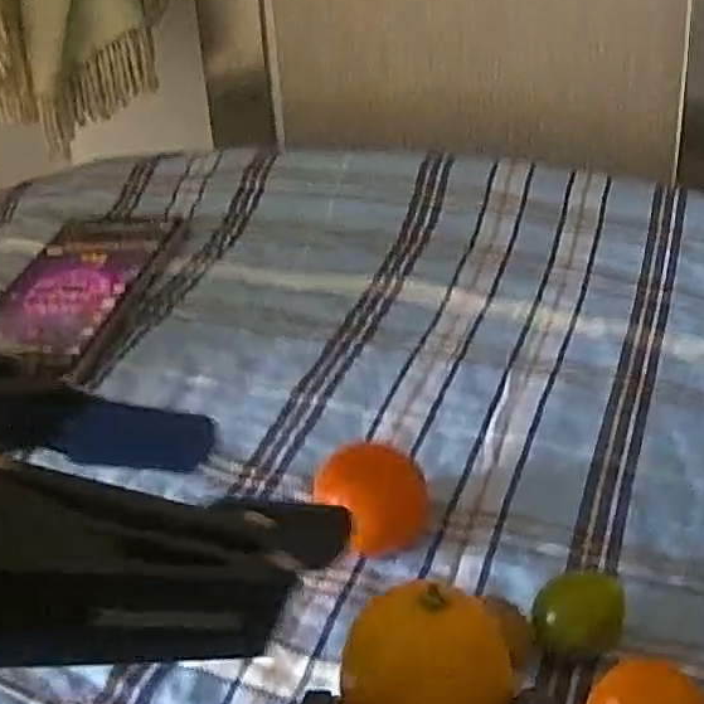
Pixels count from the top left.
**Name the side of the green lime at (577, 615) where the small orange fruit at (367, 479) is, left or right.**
Left.

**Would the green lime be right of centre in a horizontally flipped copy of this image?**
No.

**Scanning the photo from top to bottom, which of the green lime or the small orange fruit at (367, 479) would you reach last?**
The green lime.

